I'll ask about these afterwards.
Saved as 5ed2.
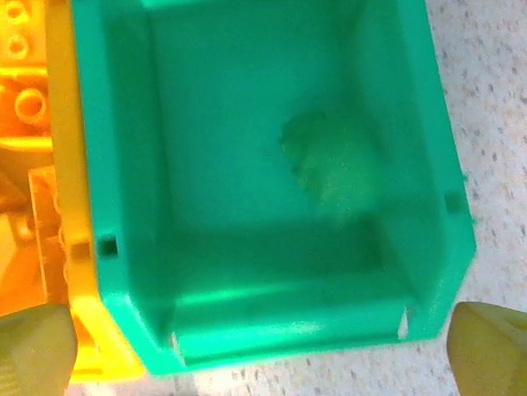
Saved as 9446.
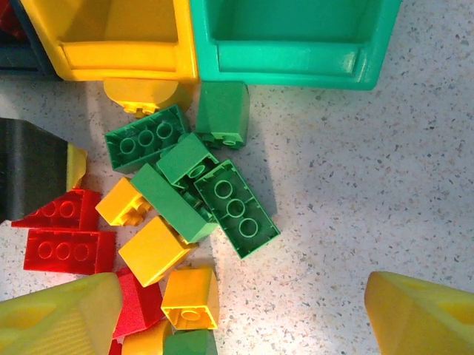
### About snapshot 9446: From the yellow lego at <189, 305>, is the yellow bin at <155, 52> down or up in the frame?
up

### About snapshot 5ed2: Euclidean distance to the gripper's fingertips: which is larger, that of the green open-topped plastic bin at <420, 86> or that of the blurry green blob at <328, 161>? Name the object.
blurry green blob

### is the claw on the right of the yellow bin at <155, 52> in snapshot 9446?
Yes.

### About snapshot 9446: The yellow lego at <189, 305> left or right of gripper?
left

